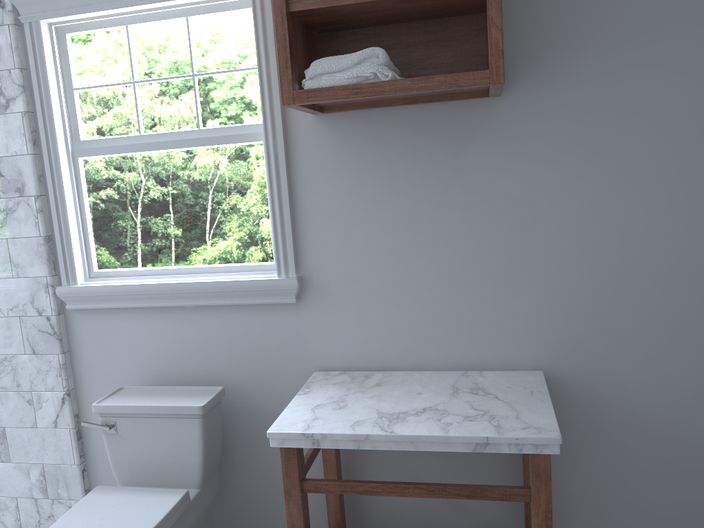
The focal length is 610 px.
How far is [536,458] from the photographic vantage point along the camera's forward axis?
1.66 metres

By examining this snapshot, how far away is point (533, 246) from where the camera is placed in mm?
2083

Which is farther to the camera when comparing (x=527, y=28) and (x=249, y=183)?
(x=249, y=183)

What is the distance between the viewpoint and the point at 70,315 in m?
2.51

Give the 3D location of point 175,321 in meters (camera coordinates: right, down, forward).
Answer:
(-0.70, 0.23, 2.41)

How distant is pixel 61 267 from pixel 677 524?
2496 mm

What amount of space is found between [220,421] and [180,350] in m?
0.34

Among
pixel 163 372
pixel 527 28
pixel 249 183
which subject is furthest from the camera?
pixel 249 183

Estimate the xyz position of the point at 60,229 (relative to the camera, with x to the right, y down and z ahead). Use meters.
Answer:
(-1.16, -0.14, 2.43)

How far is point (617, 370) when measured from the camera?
2.09 metres

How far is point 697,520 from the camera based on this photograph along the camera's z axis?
2116mm

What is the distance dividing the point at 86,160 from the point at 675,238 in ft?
46.1

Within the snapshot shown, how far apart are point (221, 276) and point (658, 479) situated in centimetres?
174

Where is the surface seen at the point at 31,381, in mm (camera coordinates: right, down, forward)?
(-2406, 879, 4574)

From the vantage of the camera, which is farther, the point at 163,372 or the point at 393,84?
the point at 163,372

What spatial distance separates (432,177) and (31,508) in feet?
13.2

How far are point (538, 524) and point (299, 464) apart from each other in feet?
2.29

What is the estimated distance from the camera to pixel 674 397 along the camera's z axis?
2.07 metres

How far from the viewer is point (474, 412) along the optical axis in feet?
5.97

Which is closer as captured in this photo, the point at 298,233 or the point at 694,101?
the point at 694,101

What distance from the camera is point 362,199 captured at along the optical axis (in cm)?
218

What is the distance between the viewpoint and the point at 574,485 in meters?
2.19

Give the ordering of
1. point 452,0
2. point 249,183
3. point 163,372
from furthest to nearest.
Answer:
point 249,183
point 163,372
point 452,0
